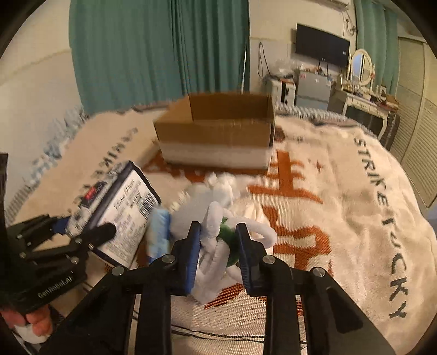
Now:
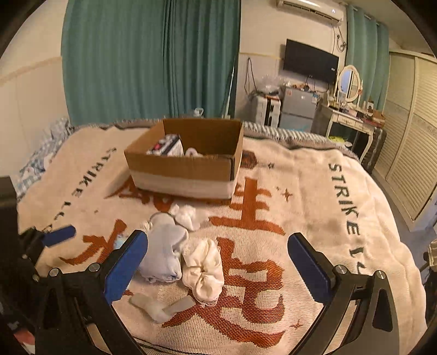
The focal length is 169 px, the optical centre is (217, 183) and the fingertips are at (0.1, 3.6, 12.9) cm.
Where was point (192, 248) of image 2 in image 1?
[240, 213]
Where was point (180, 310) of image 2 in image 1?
[227, 285]
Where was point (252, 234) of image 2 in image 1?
[293, 202]
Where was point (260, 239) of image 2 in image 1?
[302, 206]
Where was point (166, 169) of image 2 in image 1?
[201, 138]
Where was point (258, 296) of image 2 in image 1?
[310, 262]
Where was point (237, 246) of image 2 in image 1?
[280, 214]
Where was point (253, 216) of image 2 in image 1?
[290, 185]
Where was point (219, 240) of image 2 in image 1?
[262, 207]
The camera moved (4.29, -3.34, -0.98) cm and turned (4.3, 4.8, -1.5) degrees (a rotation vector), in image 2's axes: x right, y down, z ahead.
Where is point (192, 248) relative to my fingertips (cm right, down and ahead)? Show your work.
Match in image 1: (240, 213)
Lens distortion: too large to triangulate
Depth ≈ 20.5 cm
Right of the camera ≈ -3.3 cm
Down from the camera ≈ 8.5 cm
Offset = (right, down, depth) - fingertips = (-3.3, 8.5, 20.5) - (0.1, 3.6, 12.9) = (-3.4, 4.9, 7.6) cm
Between the fingers? no
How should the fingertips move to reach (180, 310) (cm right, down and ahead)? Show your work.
Match in image 1: (227, 285)
Lens distortion: too large to triangulate
Depth ≈ 16.5 cm
Right of the camera ≈ -4.7 cm
Down from the camera ≈ 16.0 cm
Offset = (right, down, depth) - fingertips = (-4.7, 16.0, 16.5) - (0.1, 3.6, 12.9) = (-4.8, 12.4, 3.6) cm
Between the fingers? no
